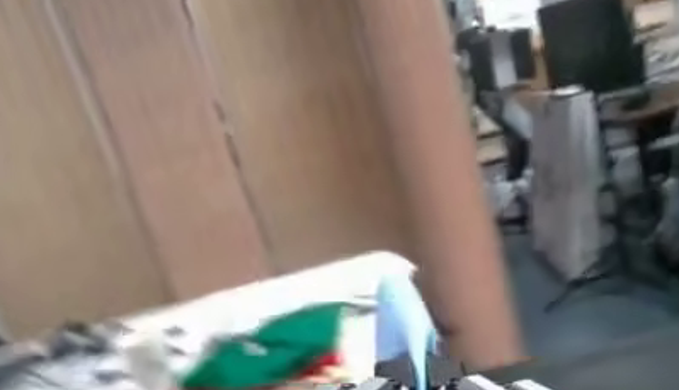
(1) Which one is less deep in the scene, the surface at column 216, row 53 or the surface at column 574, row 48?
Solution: surface at column 216, row 53
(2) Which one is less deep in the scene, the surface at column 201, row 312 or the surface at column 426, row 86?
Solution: surface at column 201, row 312
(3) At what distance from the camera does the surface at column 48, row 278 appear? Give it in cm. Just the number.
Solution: 195
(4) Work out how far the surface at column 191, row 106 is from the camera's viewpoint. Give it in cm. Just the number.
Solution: 176
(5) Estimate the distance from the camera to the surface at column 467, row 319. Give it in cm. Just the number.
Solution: 181
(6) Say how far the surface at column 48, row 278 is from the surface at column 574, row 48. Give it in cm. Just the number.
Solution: 206
